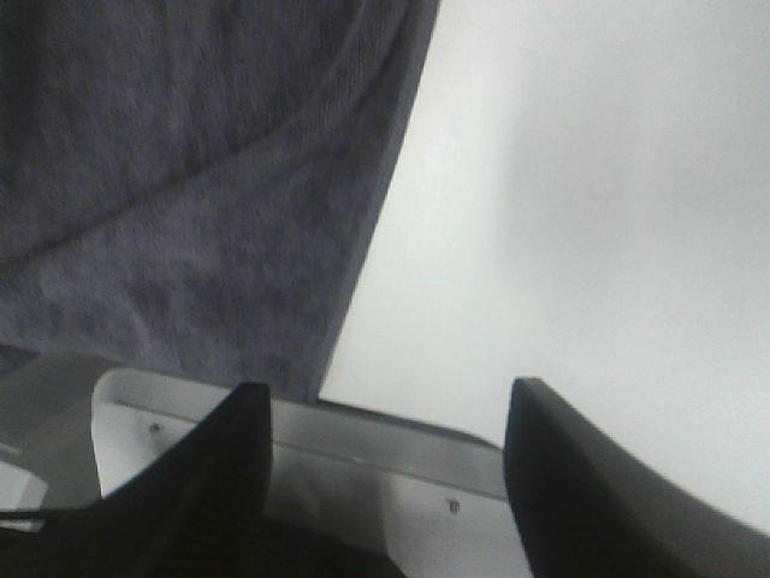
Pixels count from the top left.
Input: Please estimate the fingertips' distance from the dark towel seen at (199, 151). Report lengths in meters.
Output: 0.166
